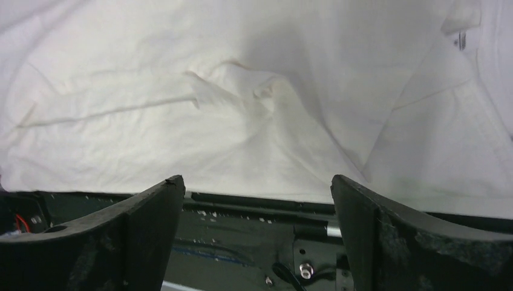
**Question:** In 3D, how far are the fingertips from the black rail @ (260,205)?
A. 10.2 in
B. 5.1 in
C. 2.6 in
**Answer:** B. 5.1 in

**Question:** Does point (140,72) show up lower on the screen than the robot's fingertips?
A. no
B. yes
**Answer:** A. no

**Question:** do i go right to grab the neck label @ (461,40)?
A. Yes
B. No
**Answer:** A. Yes

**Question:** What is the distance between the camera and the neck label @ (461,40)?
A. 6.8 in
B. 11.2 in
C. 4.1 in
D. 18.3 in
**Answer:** A. 6.8 in

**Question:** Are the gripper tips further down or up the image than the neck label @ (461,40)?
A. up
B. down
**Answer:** B. down

